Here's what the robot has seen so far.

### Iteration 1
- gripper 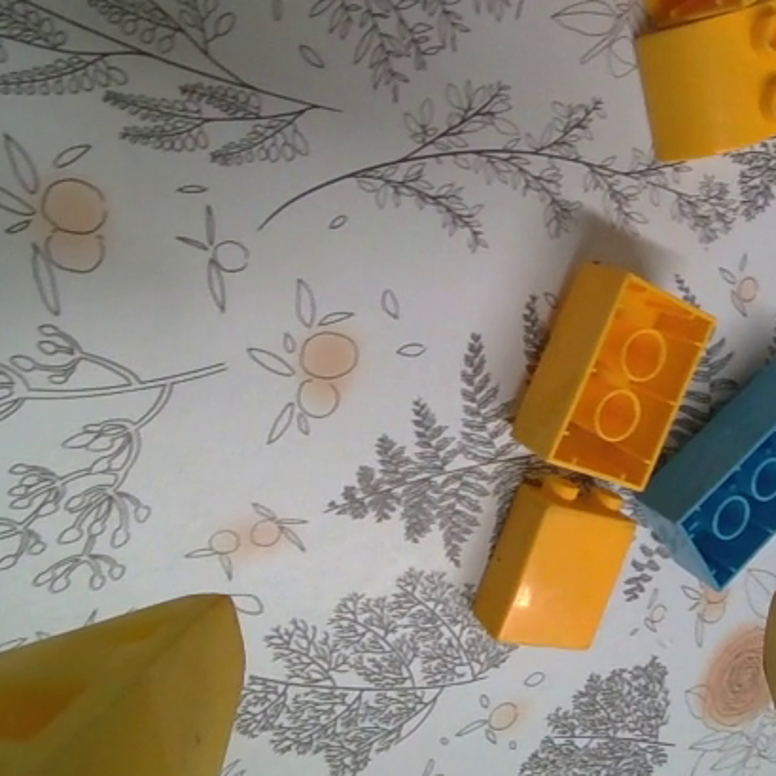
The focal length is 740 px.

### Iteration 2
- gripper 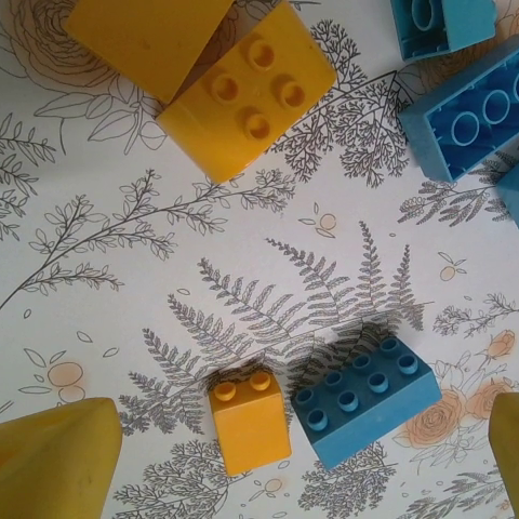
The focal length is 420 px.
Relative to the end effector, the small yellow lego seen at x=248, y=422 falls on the left.
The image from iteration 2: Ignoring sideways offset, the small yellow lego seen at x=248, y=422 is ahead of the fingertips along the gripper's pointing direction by 7 cm.
